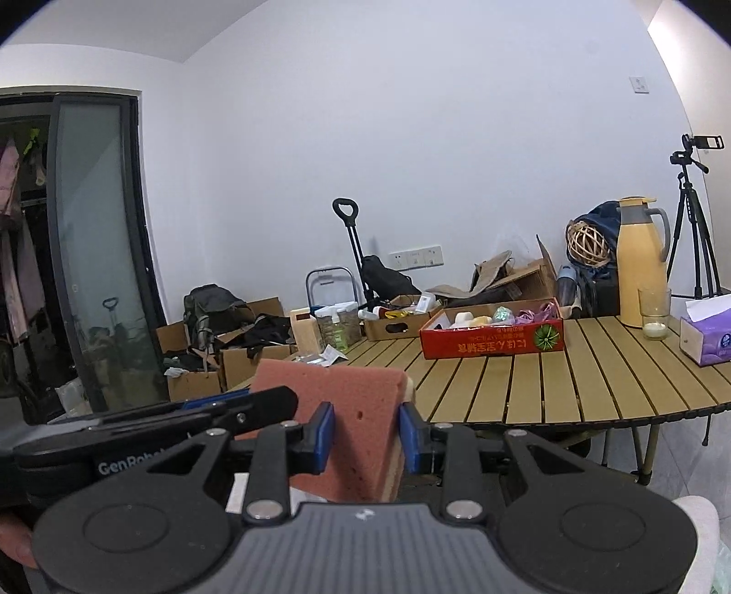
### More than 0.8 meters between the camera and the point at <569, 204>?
Yep

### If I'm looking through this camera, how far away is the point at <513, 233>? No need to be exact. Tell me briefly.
The camera is 1.3 meters from the point at <513, 233>.

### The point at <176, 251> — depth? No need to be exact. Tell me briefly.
Its depth is about 1.9 meters.

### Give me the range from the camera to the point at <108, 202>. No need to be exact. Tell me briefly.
Its depth is about 1.5 meters.

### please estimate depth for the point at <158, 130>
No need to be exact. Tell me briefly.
Its depth is about 1.7 meters.

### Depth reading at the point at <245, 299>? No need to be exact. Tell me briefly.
Somewhere near 2.0 meters.

